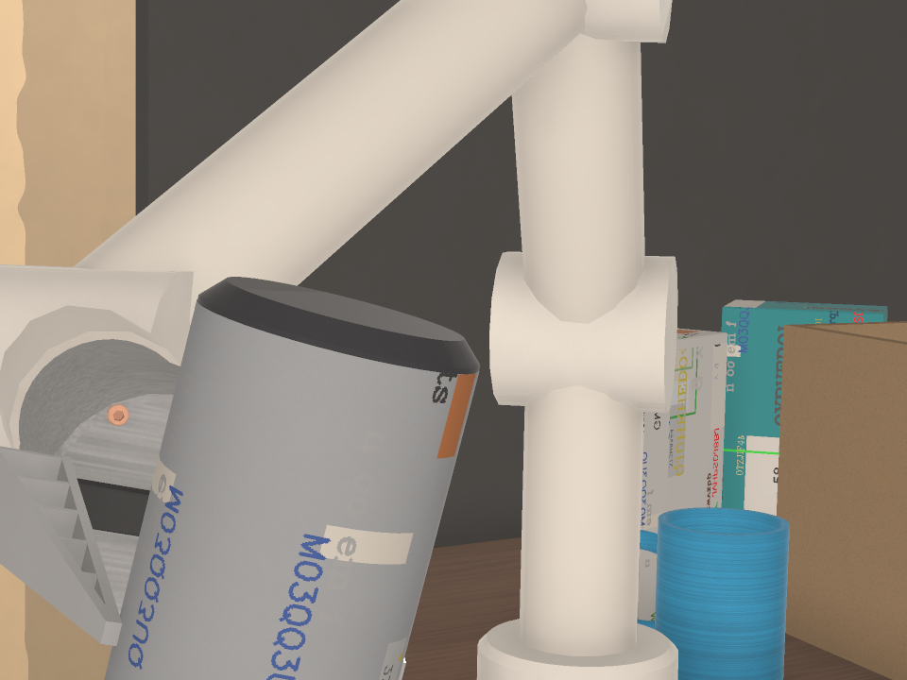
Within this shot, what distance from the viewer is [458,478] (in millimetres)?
1128

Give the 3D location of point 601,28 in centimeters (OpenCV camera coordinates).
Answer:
(5.8, -12.1, 66.0)

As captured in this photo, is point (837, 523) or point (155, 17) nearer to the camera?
point (837, 523)

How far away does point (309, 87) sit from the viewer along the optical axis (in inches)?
23.60

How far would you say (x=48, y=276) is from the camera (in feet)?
1.786

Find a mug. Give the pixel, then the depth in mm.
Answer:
(722, 591), 819 mm

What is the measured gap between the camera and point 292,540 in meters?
0.288

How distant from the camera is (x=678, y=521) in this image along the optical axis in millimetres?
871

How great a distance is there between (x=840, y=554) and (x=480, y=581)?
0.789ft

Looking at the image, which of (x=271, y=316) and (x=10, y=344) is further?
(x=10, y=344)

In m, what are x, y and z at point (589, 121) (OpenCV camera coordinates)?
(0.055, -0.089, 0.687)

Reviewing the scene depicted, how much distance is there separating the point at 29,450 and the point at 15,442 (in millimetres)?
67

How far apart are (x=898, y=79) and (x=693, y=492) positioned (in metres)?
0.484

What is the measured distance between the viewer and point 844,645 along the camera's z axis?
2.918ft

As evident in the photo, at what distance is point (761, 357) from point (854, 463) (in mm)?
222

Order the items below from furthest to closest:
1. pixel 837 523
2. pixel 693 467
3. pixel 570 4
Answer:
pixel 693 467, pixel 837 523, pixel 570 4

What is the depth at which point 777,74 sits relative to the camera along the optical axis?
1241mm

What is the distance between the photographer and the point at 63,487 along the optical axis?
370 mm
